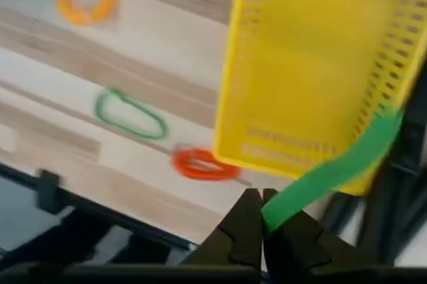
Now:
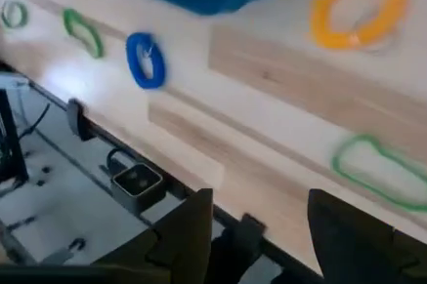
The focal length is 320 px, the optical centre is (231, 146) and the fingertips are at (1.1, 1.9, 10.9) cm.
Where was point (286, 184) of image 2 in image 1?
[68, 136]
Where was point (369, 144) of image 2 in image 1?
[116, 95]
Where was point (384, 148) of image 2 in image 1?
[126, 97]
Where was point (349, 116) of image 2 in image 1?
[99, 75]
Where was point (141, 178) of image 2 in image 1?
out of view
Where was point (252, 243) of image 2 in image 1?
[50, 194]
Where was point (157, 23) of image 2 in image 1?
out of view
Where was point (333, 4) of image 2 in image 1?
out of view
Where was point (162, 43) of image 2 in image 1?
out of view
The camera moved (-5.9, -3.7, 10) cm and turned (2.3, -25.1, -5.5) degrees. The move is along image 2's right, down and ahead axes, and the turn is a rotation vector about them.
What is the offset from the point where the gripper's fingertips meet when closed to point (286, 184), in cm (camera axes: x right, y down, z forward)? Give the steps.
Match in image 1: (68, 136)
Lens distortion: small
Without the rotation = (68, 136) rotated by (-2.3, 25.1, 5.5) degrees = (221, 142)
Disparity in x = 221 − 286 = -65 px
Pixels from centre = 221 − 231 = -10 px
Depth = (focal length × move right − pixels from centre × move ahead) / disparity = (320 × (-5.9) − (-10) × 10) / (-65) = (-1888 − (-100)) / (-65) = -1788 / (-65) = 27.5 cm
Right of the camera = (x − centre x) × depth / focal length = (286 − 231) × 27.5 / 320 = 4.7 cm
Down from the camera = (y − centre y) × depth / focal length = (184 − 146) × 27.5 / 320 = 3.3 cm
Offset = (right, down, depth) − fingertips = (4.7, 3.3, 27.5) − (1.1, 1.9, 10.9) = (3.6, 1.4, 16.6) cm
Between the fingers? no
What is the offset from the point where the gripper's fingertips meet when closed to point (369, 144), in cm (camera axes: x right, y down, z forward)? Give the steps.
Match in image 1: (116, 95)
Lens distortion: small
Without the rotation = (116, 95) rotated by (-2.3, 25.1, 5.5) degrees = (265, 107)
Disparity in x = 265 − 369 = -104 px
Pixels from centre = 265 − 231 = 34 px
Depth = (focal length × move right − pixels from centre × move ahead) / disparity = (320 × (-5.9) − 34 × 10) / (-104) = (-1888 − 340) / (-104) = -2228 / (-104) = 21.4 cm
Right of the camera = (x − centre x) × depth / focal length = (369 − 231) × 21.4 / 320 = 9.2 cm
Down from the camera = (y − centre y) × depth / focal length = (144 − 146) × 21.4 / 320 = -0.1 cm
Offset = (right, down, depth) − fingertips = (9.2, -0.1, 21.4) − (1.1, 1.9, 10.9) = (8.1, -2.0, 10.5) cm
Between the fingers? no
